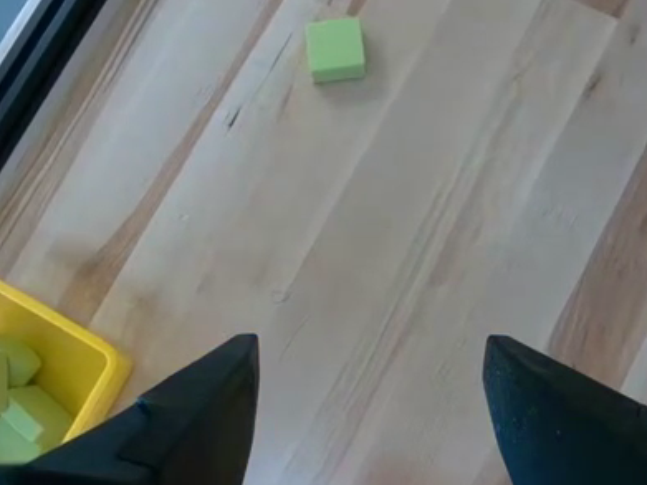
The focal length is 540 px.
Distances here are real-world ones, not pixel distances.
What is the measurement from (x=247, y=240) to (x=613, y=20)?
0.245m

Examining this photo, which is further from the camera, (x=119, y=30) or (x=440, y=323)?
(x=119, y=30)

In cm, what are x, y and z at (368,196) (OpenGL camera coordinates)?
(2.5, 2.6, -30.3)

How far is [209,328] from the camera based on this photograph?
295 mm

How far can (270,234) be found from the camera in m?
0.303

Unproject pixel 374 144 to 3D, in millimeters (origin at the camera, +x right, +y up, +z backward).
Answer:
(29, 55, -308)

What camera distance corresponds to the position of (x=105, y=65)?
328 millimetres

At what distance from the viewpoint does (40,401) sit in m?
0.276

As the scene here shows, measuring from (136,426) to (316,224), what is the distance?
23.8 cm

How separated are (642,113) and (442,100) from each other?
0.367 ft

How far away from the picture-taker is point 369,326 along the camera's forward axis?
290 millimetres

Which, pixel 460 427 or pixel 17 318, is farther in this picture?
pixel 17 318

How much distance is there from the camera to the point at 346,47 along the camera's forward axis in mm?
303

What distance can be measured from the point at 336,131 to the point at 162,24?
12.6 cm

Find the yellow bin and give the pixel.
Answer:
(83,351)

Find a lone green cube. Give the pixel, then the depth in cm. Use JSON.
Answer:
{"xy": [335, 48], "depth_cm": 30.4}

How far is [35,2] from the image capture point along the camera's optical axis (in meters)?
0.320

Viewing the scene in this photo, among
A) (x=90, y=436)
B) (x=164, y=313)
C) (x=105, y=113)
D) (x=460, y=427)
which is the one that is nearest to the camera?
(x=90, y=436)

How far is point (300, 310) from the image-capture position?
29.4 cm
